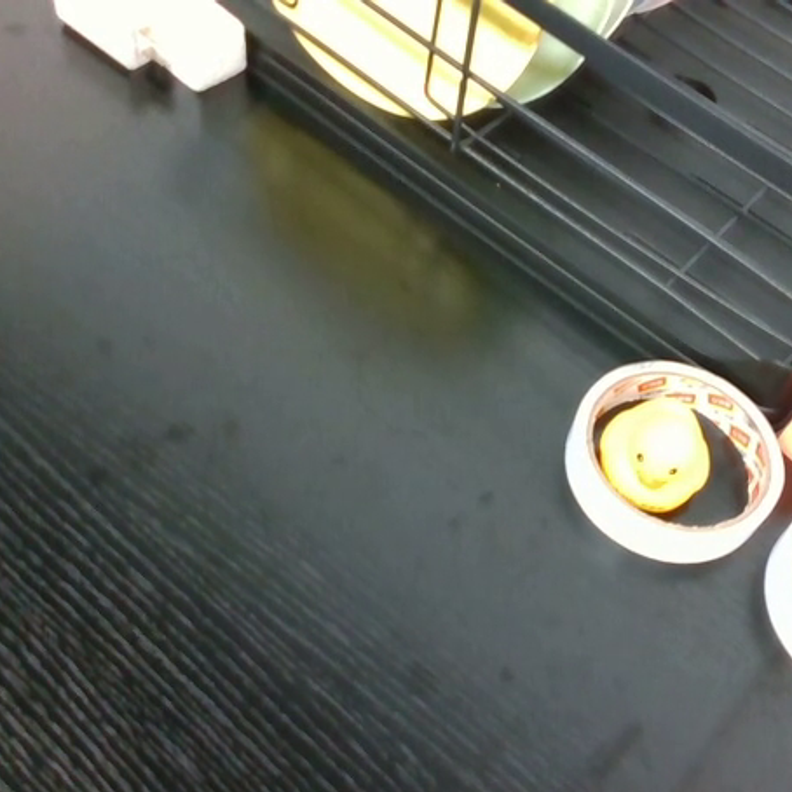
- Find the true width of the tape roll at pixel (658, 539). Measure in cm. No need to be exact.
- ~9 cm
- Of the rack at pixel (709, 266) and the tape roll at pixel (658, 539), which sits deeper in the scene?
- The rack
